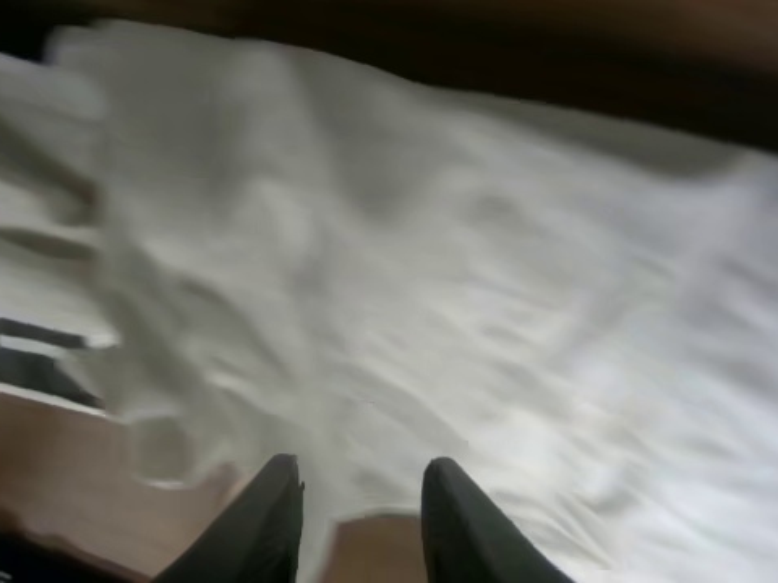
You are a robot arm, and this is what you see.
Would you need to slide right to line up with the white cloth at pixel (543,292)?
yes
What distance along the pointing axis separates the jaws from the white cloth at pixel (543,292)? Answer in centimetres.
7.7 centimetres
